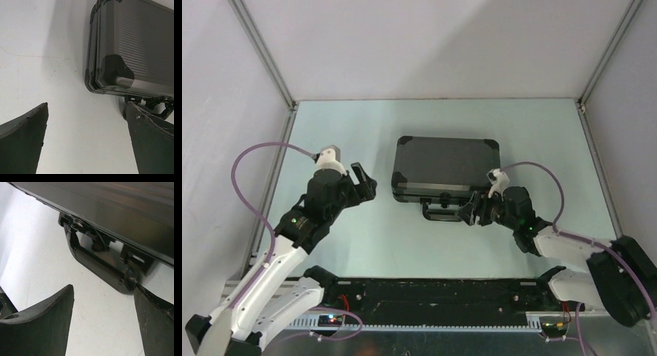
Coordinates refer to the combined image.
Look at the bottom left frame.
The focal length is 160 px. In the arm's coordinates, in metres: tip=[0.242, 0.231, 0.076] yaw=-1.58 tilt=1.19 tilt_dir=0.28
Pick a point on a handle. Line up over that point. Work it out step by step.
Handle: pixel (98, 263)
Going straight down, the gripper lands at: (127, 290)
Error right in the image ~ -0.035 m
Error up in the image ~ 0.037 m
Image right, in the arm's axes = (cos(yaw), sin(yaw)) = (cos(-1.58), sin(-1.58)) = (-0.009, -1.000)
Image up, in the arm's axes = (-sin(yaw), cos(yaw)) = (1.000, -0.009)
Move = error right * image right + error up * image up = -0.035 * (-0.009, -1.000) + 0.037 * (1.000, -0.009) = (0.037, 0.035) m
Goal = tip + move = (0.242, 0.231) + (0.037, 0.035) = (0.279, 0.266) m
Length of the move = sqrt(0.037**2 + 0.035**2) = 0.051 m
Lined up before the move (within 0.02 m)? 0.051 >= 0.02, so no
